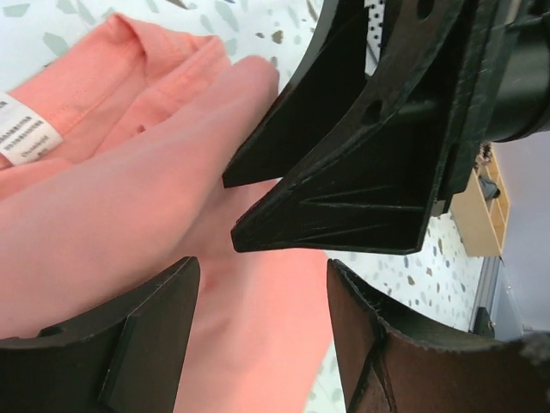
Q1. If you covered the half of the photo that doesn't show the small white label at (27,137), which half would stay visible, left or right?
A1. left

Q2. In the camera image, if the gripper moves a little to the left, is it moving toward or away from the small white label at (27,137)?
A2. toward

